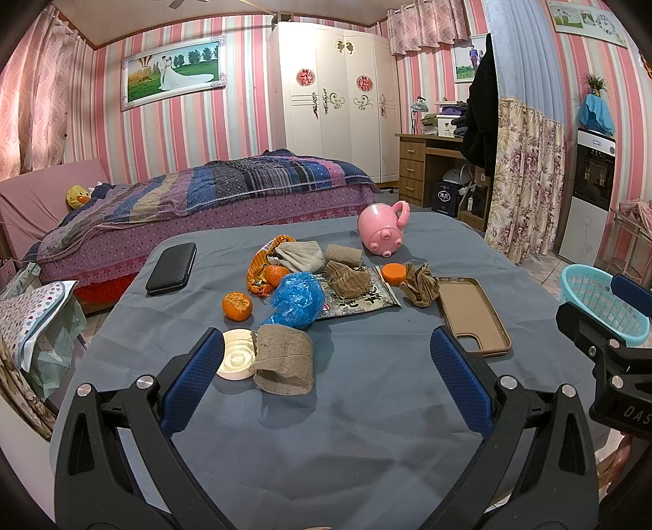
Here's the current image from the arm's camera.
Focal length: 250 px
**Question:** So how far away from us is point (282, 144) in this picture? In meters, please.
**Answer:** Looks like 2.63 m.

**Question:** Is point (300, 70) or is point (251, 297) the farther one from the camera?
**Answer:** It's point (300, 70).

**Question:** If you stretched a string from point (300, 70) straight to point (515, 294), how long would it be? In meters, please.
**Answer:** Roughly 2.83 m.

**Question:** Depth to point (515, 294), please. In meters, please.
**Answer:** That's 0.30 m.

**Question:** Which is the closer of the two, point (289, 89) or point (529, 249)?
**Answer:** It looks like point (529, 249) is nearer.

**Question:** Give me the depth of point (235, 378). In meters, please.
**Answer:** 0.21 m.

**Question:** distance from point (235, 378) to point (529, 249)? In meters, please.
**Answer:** Somewhere around 1.73 m.

